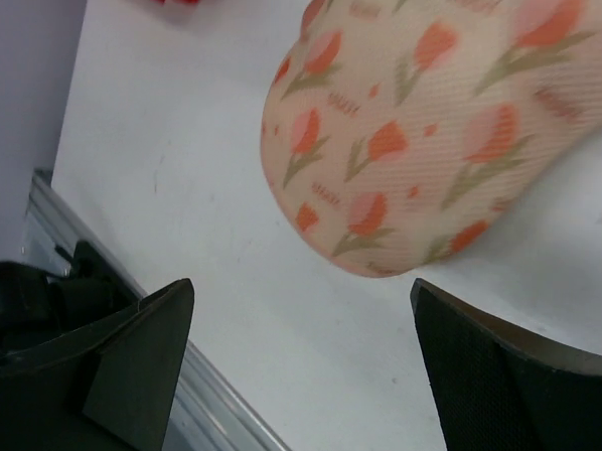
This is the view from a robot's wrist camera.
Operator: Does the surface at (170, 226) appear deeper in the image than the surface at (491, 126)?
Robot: Yes.
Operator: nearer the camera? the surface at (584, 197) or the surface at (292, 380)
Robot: The surface at (584, 197).
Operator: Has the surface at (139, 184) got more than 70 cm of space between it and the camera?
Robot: No.
